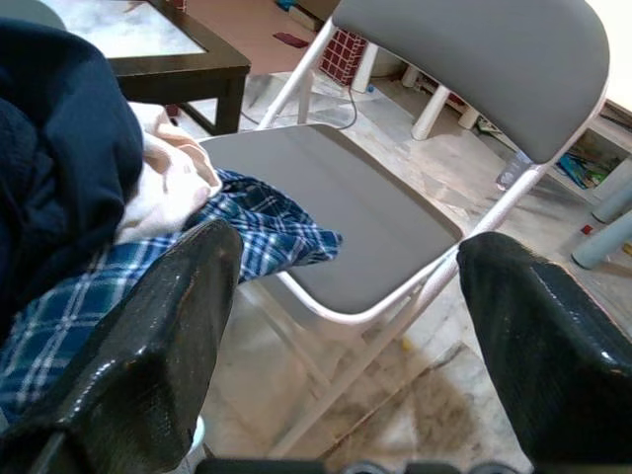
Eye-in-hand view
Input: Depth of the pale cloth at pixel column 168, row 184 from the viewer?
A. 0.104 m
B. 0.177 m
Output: B.
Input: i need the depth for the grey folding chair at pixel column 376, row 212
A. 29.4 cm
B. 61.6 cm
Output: B.
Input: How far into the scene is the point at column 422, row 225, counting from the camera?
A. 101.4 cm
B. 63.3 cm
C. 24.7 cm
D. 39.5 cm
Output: B.
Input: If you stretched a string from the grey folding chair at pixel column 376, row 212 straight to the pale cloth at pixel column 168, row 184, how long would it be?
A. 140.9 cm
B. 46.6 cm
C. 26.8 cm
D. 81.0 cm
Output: B.
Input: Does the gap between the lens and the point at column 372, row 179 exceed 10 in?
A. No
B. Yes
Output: B.
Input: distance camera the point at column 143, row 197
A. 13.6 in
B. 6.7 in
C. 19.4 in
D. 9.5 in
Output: B.
